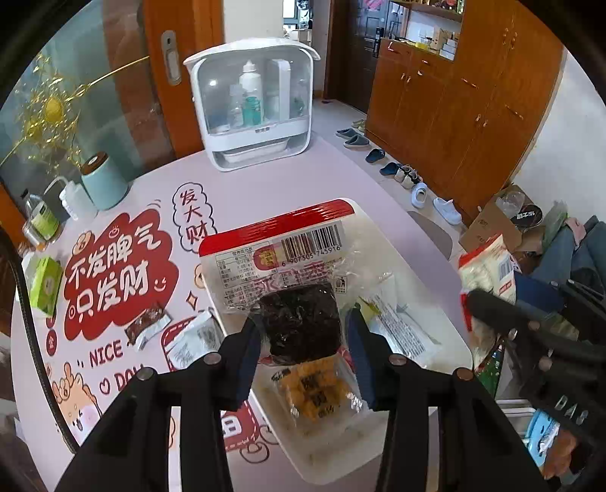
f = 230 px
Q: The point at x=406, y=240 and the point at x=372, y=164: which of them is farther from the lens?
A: the point at x=372, y=164
